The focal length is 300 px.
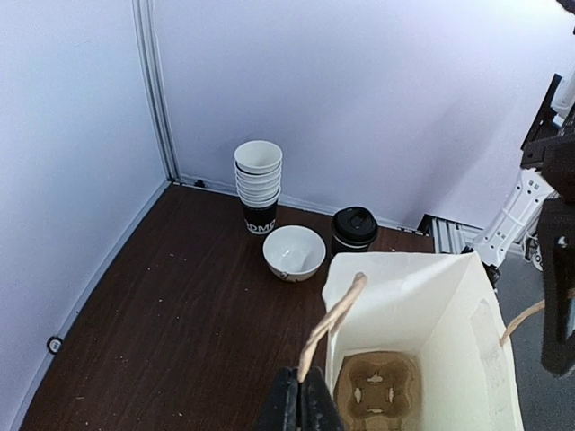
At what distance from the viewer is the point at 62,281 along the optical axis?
47.5 centimetres

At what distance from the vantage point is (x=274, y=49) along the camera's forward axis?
1.748 ft

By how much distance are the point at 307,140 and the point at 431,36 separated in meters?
0.351

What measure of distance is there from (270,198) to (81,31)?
1.652 ft

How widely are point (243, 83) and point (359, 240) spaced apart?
0.407 meters

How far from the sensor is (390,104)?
1.840 ft

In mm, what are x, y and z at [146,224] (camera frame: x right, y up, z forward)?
(-358, -1, 669)

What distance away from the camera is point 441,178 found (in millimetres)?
649

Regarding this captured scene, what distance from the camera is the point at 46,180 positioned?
1.329ft

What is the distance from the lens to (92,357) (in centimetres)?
43.6

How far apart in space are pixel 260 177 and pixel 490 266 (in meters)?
0.441

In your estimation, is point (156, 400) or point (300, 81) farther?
point (300, 81)

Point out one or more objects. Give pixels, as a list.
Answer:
- cardboard cup tray (377, 391)

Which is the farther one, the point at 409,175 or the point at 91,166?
the point at 409,175

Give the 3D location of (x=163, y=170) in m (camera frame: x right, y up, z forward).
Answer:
(-0.369, 0.152, 0.777)

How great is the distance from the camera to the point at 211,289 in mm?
564

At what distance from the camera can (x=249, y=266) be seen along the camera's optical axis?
609 mm

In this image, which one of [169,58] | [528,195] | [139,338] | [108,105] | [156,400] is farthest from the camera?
[169,58]
